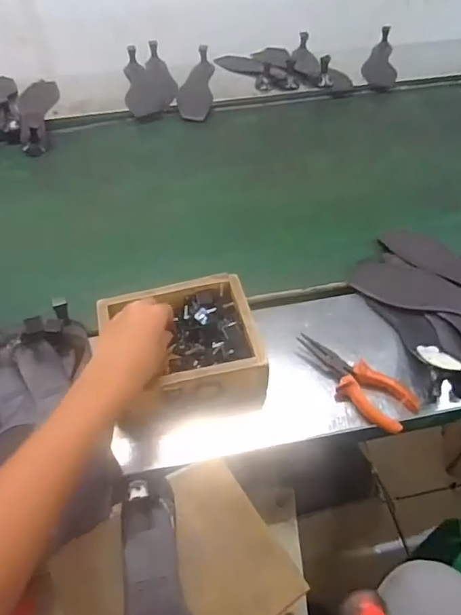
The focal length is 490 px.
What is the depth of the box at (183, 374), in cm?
58.8
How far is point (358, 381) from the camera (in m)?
0.567
